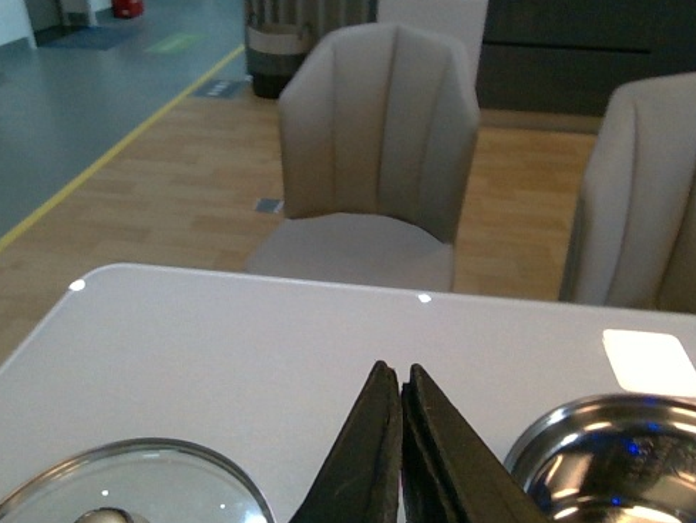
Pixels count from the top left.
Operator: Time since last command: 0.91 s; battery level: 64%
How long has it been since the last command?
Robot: It has been 0.91 s since the last command.
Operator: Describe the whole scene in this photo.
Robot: A white table holds a round glass lid on the left and a shiny metal pot or bowl on the right, with dark gripper fingers between them. Two light upholstered chairs stand on the far side of the table. Behind them is a wood-look floor beside a blue-grey floor with a yellow line.
Operator: Who's farther from the camera here, the pot at pixel (668, 489) or pixel (385, 462)?
Robot: the pot at pixel (668, 489)
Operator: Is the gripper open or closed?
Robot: Closed, or very nearly so.
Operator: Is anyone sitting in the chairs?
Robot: No, they are empty.
